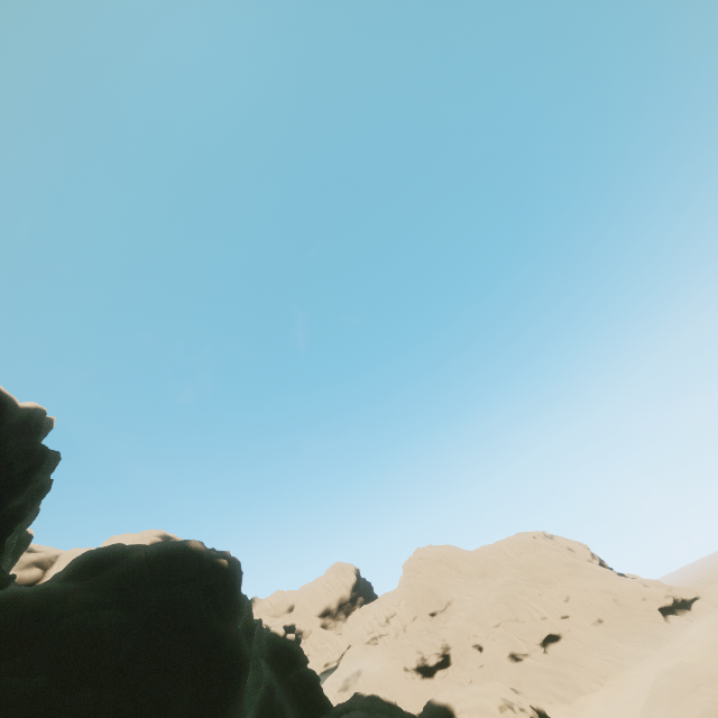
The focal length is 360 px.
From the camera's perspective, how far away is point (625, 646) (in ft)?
138

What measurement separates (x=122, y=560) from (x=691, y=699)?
127 ft

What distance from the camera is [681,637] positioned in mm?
39125

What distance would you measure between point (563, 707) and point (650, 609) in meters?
15.8

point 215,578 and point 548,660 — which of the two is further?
point 548,660

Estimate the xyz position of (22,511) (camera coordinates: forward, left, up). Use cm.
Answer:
(2736, 2561, -1158)

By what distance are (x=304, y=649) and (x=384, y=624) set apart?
15.8 meters

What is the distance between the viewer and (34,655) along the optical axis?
14500 mm

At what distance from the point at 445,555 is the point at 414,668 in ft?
63.9

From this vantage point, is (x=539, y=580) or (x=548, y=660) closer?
(x=548, y=660)

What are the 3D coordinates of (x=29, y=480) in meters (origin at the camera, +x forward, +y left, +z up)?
(30.84, 28.29, -10.46)

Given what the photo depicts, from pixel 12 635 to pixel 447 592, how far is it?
2441 inches

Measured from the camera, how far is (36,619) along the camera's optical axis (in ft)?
53.6

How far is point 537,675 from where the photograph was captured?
44031 millimetres

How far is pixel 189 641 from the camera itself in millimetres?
16297

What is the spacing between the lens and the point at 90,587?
19031mm

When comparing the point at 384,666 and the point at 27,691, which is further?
the point at 384,666

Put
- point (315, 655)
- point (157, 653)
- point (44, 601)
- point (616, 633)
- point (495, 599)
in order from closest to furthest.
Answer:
point (157, 653), point (44, 601), point (616, 633), point (495, 599), point (315, 655)

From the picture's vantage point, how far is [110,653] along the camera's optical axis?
14.9 meters

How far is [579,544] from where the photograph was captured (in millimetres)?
61438

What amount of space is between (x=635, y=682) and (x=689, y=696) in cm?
1616

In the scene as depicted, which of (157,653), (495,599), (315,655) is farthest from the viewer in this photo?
(315,655)

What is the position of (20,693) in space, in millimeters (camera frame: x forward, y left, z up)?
(12781, 12042, -11923)
